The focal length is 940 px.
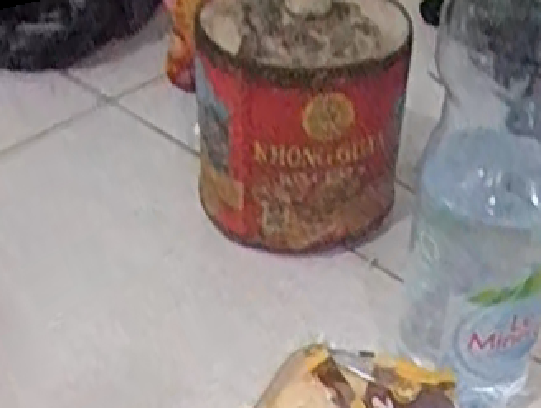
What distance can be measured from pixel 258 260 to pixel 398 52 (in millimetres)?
176

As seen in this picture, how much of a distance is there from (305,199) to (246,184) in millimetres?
43

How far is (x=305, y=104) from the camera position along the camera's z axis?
0.608 m

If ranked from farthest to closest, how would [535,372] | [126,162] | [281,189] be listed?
[126,162] → [281,189] → [535,372]

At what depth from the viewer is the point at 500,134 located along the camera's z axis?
50.8cm

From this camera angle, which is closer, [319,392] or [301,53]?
[319,392]

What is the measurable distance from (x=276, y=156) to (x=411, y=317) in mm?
143

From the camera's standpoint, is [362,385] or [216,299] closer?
[362,385]

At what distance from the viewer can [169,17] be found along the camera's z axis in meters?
0.875

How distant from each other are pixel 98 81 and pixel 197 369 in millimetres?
293

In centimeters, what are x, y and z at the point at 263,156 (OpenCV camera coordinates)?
(-0.5, -3.2, 64.3)

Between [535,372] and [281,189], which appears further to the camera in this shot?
[281,189]

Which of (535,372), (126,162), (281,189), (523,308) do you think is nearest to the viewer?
(523,308)

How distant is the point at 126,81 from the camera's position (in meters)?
0.892

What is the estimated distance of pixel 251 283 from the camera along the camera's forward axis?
686 millimetres

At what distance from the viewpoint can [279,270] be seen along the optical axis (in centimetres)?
68.7

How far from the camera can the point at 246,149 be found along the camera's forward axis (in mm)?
658

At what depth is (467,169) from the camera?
518mm

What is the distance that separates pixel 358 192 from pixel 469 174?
0.541 ft

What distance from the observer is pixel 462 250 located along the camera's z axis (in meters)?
0.544

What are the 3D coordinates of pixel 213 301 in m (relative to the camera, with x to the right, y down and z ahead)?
(-0.041, 0.071, 0.688)

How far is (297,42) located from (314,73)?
0.168ft

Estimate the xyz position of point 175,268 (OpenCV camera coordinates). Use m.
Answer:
(-0.069, 0.047, 0.696)
